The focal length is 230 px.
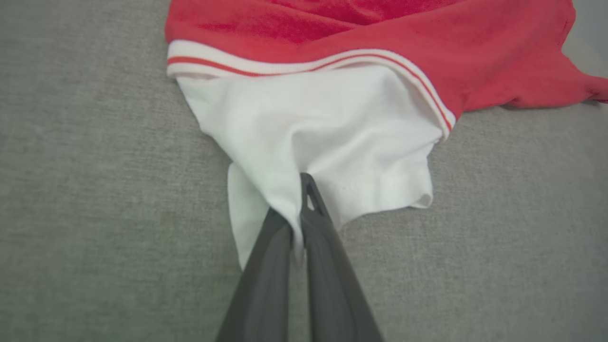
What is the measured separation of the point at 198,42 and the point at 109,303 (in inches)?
4.37

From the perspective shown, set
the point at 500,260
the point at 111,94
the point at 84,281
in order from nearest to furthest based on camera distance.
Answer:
the point at 84,281 < the point at 111,94 < the point at 500,260

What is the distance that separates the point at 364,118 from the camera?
11.1 centimetres

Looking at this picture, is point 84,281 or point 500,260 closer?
point 84,281

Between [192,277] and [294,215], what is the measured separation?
47 mm

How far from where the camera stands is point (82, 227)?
0.08 m

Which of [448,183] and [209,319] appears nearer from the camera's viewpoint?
[209,319]

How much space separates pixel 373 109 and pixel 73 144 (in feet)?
0.43

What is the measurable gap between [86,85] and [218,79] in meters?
0.06

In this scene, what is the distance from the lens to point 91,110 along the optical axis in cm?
9.6

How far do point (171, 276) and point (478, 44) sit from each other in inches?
8.80

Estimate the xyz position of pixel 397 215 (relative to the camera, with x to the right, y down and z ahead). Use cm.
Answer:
(4.7, 2.5, 11.6)

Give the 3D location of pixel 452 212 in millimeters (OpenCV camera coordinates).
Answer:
(81, 26, 124)

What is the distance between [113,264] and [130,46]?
3.94 inches

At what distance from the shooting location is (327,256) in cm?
6.5

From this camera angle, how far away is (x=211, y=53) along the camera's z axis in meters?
0.11

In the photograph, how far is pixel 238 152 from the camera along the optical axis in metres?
0.09

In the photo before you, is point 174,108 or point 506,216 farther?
point 506,216

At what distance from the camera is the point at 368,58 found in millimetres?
114

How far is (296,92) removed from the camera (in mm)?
104

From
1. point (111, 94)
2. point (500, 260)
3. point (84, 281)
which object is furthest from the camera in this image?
point (500, 260)

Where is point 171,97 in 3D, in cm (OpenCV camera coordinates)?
(-6.1, -3.1, 10.6)

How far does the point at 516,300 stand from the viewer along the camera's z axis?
117 millimetres
